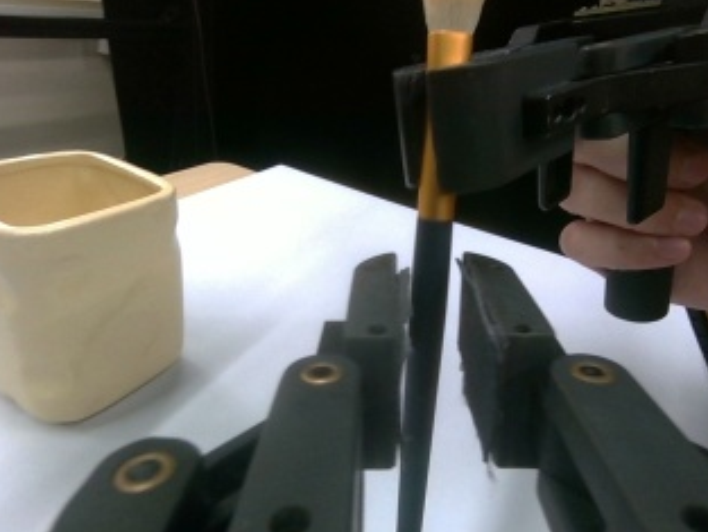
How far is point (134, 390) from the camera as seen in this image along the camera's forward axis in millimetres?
276

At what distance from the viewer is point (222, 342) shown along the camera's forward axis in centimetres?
32.0

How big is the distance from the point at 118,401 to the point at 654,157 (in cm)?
27.0

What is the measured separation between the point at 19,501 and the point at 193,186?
0.420 m

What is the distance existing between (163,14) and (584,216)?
137.0cm

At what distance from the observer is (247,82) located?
126.5 cm

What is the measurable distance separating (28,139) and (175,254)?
1.483 m

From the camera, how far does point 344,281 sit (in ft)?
1.322

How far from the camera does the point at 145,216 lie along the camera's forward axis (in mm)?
232

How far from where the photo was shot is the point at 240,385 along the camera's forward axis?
0.948 feet

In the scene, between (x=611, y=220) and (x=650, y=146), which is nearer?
(x=650, y=146)

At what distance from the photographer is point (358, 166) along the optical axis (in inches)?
43.96

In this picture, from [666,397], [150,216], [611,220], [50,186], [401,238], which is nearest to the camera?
[611,220]

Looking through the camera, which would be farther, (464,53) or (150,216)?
(150,216)

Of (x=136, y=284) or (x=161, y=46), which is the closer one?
(x=136, y=284)

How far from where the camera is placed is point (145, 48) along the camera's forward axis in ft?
4.048

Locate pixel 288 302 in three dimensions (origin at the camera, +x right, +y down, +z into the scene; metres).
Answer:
(-0.048, 0.027, 0.369)

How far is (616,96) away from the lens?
10.1 cm

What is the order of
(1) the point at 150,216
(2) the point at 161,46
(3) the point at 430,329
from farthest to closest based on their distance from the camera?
(2) the point at 161,46, (1) the point at 150,216, (3) the point at 430,329

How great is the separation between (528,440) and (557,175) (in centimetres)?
11.0

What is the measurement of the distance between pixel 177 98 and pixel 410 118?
1.394 m

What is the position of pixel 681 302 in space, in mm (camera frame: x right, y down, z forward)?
(134, 15, 192)

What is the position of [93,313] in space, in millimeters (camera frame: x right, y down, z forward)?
(-117, 21, 227)
